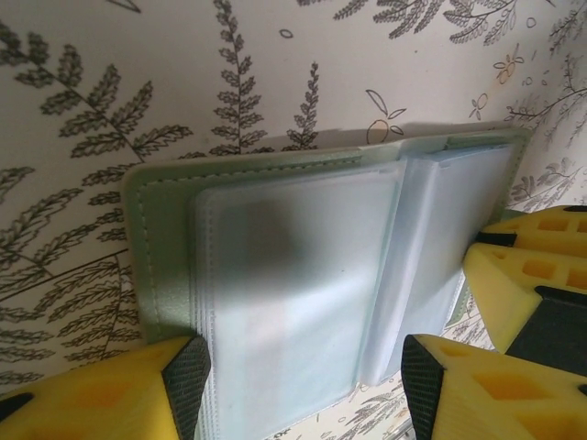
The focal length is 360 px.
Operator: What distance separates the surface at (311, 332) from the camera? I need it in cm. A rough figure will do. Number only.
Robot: 11
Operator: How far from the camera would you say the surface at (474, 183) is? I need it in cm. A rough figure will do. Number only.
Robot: 13
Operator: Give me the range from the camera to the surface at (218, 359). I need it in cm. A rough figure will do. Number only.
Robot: 10
